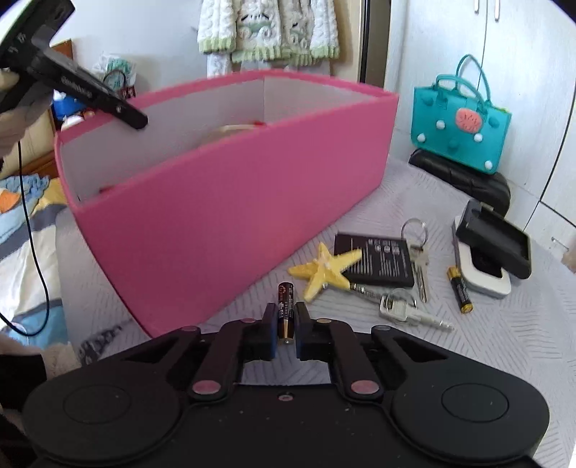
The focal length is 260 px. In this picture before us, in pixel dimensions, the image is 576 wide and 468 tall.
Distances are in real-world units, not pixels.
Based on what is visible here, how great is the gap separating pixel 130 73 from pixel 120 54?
0.157 m

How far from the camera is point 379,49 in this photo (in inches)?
36.25

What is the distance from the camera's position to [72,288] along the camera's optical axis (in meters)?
0.181

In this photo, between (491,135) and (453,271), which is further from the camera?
(491,135)

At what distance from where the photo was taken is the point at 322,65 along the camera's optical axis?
986 mm

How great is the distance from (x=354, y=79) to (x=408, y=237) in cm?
109.0

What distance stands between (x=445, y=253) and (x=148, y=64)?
1540 mm

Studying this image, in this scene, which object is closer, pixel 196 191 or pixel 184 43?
pixel 196 191

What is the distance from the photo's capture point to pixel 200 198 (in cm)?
11.6

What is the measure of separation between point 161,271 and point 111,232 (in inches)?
1.42

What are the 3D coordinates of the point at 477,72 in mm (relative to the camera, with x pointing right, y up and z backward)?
(635, 582, -558)

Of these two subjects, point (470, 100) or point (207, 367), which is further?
point (470, 100)

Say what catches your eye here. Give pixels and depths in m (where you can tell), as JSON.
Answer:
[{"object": "battery", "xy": [285, 313]}, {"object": "table", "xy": [504, 342], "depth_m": 0.146}, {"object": "yellow starfish", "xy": [326, 272], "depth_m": 0.180}, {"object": "pink box", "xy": [230, 223], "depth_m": 0.141}]

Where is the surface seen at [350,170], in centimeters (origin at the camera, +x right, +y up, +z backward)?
(5.5, 6.7, -21.4)

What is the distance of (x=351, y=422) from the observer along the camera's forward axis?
46 millimetres

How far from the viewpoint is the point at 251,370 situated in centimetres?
14.9

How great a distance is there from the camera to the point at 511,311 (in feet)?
0.544

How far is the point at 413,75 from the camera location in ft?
2.391
